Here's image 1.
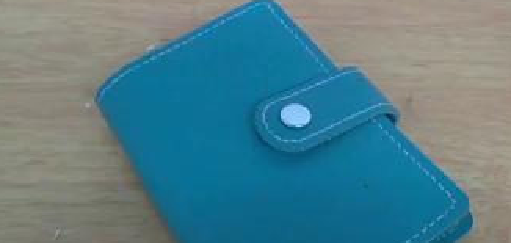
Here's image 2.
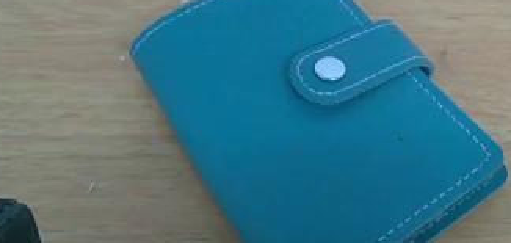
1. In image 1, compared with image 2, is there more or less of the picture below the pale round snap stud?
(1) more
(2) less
(2) less
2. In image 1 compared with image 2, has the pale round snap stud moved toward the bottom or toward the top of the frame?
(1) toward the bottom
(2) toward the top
(1) toward the bottom
